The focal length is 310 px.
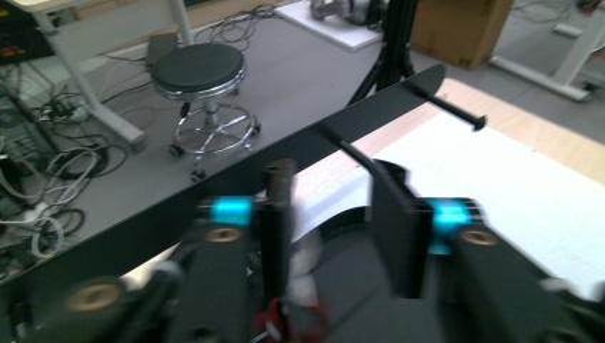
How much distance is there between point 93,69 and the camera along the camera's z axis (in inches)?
74.66

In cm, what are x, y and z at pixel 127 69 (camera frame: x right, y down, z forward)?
(-107.3, -62.6, 188.6)

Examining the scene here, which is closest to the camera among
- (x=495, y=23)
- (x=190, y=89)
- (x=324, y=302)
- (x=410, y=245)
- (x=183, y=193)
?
(x=410, y=245)

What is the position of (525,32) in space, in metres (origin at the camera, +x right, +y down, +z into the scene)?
(1.568, -0.979, 2.159)

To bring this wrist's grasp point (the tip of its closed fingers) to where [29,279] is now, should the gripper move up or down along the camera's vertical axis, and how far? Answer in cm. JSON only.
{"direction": "down", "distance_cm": 2.6}

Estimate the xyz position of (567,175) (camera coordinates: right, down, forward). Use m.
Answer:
(0.318, 0.004, 0.370)

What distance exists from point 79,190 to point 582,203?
150.1cm

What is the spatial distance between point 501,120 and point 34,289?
559 mm

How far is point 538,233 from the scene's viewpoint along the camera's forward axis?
0.316m

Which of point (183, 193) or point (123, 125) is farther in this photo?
point (123, 125)

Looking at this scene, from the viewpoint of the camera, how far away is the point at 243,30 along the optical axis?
225.8cm

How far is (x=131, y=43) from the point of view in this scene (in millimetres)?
2056

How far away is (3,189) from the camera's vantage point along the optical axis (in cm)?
113.7

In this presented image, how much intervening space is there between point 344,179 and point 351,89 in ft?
4.678

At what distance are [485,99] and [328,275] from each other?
1.382ft

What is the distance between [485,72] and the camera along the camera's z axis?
1829 millimetres

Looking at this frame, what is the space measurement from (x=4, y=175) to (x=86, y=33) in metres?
0.657

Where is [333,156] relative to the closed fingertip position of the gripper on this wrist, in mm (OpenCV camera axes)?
(31, -27, 299)

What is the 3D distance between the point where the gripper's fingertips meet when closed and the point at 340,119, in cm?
4.8

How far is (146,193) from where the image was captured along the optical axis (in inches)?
48.13

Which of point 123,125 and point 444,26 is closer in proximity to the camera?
point 123,125

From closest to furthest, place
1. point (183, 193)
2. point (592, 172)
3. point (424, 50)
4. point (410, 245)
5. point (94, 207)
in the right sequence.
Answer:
point (410, 245) → point (183, 193) → point (592, 172) → point (94, 207) → point (424, 50)

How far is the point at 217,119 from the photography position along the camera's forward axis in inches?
49.69

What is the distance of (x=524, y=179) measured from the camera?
366 mm

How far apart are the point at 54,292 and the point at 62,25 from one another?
1619 mm

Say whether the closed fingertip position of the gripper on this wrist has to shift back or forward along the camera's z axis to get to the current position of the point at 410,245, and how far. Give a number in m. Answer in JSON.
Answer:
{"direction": "back", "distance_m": 0.036}

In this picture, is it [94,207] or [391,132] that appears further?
[94,207]
